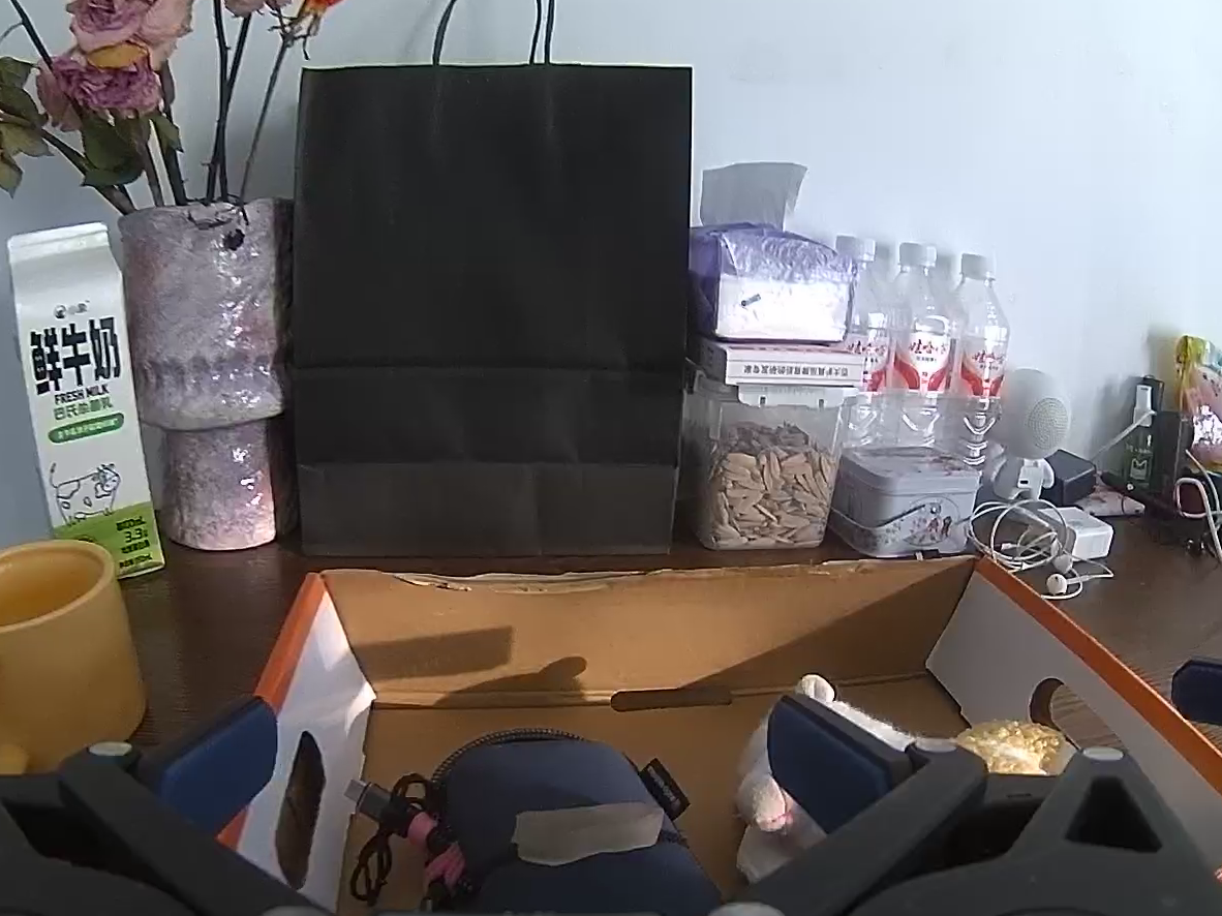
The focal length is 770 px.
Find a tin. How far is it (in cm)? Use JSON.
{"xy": [907, 499], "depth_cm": 50.6}
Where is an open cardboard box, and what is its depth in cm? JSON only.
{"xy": [633, 592], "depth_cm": 33.9}
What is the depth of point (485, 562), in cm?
51.6
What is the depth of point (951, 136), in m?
0.540
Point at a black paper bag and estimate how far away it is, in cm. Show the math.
Position in the image: (493, 308)
Opposite edges: (292, 309), (686, 317)
Span in pixels = √((686 - 292)² + (317 - 309)²) = 394 px
Actual span ≈ 25.1 cm
Distance from the camera = focal length × actual span / span in pixels = 770 × 25.1 / 394 = 49.1 cm
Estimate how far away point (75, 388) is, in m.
0.416
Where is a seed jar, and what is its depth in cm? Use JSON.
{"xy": [767, 474], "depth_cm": 51.1}
